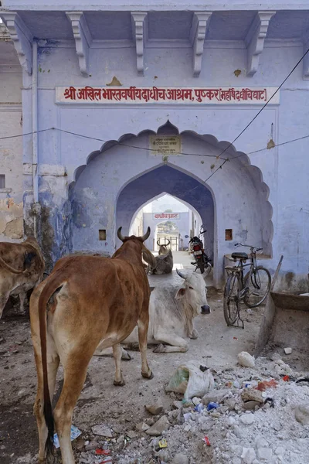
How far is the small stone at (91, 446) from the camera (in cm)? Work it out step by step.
Edge pixels: (85, 445), (98, 445)
True span: about 10.3 cm
Apparent span = 98 - 85 = 13 px
Focal length: about 340 px
Depth = focal length * true span / apparent span = 340 * 10.3 / 13 = 269.4 cm
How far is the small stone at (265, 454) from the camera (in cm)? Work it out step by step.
Edge pixels: (256, 454), (272, 454)
True span: about 10.1 cm
Apparent span = 272 - 256 = 16 px
Depth = focal length * true span / apparent span = 340 * 10.1 / 16 = 214.6 cm
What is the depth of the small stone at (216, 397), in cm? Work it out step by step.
Edge pixels: (202, 398), (230, 394)
True span: about 25.7 cm
Apparent span = sqrt((230 - 202)^2 + (398 - 394)^2) = 28 px
Depth = focal length * true span / apparent span = 340 * 25.7 / 28 = 312.1 cm
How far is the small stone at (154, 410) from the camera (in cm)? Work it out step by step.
Edge pixels: (145, 410), (163, 409)
True span: about 16.4 cm
Apparent span = sqrt((163 - 145)^2 + (410 - 409)^2) = 18 px
Depth = focal length * true span / apparent span = 340 * 16.4 / 18 = 309.8 cm
